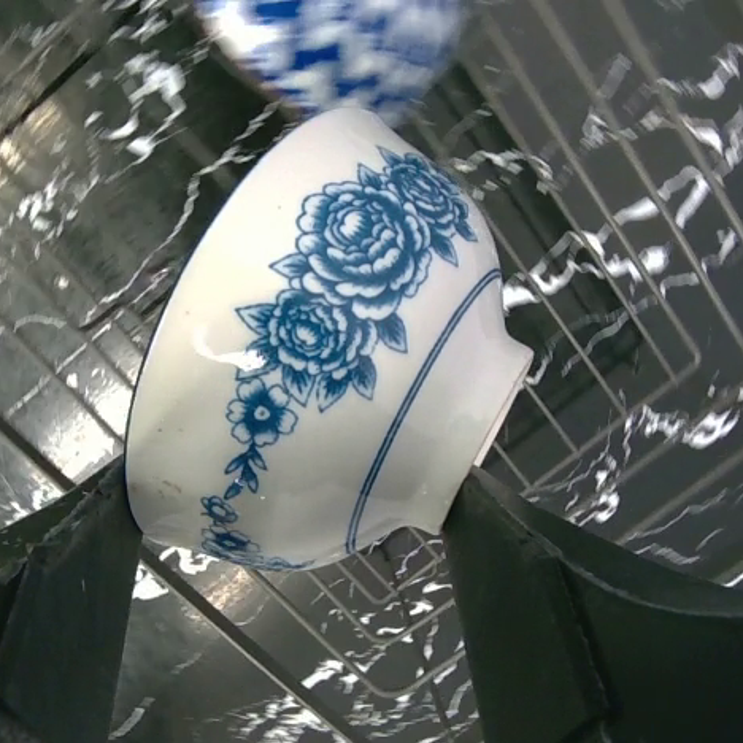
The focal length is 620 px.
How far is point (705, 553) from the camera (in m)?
0.370
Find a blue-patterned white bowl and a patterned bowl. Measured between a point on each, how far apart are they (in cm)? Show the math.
Blue-patterned white bowl: pixel (324, 54), depth: about 18.6 cm
Patterned bowl: pixel (332, 372), depth: about 10.8 cm
Gap across the image: about 9.7 cm
Depth gap = 18.6 - 10.8 = 7.8 cm
Distance = sqrt(gap across the image^2 + depth gap^2) = sqrt(9.7^2 + 7.8^2) = 12.4 cm
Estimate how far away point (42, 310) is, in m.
0.299
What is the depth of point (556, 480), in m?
0.347
